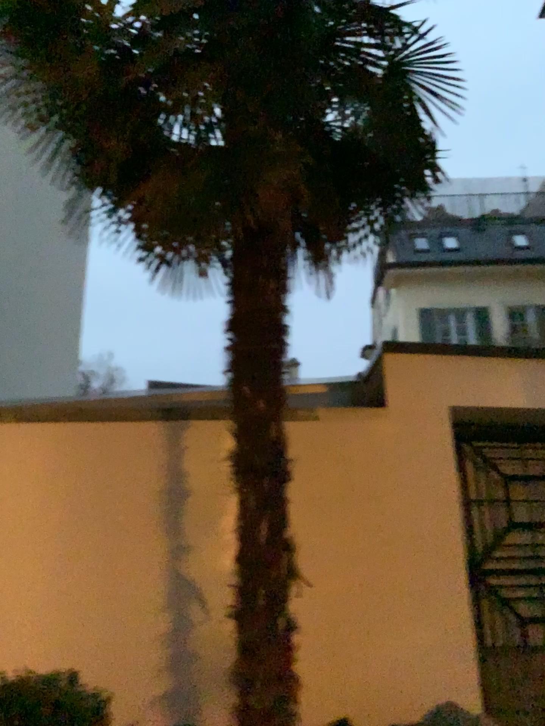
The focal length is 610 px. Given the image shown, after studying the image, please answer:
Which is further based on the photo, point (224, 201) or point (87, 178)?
point (87, 178)

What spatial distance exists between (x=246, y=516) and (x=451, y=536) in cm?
145

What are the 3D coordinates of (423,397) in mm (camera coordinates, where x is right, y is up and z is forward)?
(996, -275, 4000)

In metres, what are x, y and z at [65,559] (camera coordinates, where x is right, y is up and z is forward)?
(-1.19, -1.18, 3.53)

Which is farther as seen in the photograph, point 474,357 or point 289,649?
point 474,357

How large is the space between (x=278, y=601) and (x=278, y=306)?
1.49m

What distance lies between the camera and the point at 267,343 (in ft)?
10.6

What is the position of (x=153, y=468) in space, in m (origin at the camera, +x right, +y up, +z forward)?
(-0.73, -0.69, 3.74)

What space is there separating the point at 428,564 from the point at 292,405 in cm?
133

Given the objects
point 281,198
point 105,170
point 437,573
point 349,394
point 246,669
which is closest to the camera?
point 246,669

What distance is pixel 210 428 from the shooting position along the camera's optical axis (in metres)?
3.87

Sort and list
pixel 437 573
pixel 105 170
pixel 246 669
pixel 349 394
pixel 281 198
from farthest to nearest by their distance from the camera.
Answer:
pixel 349 394
pixel 437 573
pixel 105 170
pixel 281 198
pixel 246 669

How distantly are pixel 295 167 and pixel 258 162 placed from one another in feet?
0.60

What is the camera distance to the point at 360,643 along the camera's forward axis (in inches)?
137

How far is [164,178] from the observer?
3.20m

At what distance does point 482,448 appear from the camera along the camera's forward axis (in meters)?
4.35

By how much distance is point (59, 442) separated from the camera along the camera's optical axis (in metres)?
3.76

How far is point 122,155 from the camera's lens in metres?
3.14

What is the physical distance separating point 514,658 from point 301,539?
5.36 ft

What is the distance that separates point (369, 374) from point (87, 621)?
89.0 inches

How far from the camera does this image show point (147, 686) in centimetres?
329

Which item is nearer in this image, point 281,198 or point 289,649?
point 289,649

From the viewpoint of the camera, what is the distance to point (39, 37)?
11.9 ft
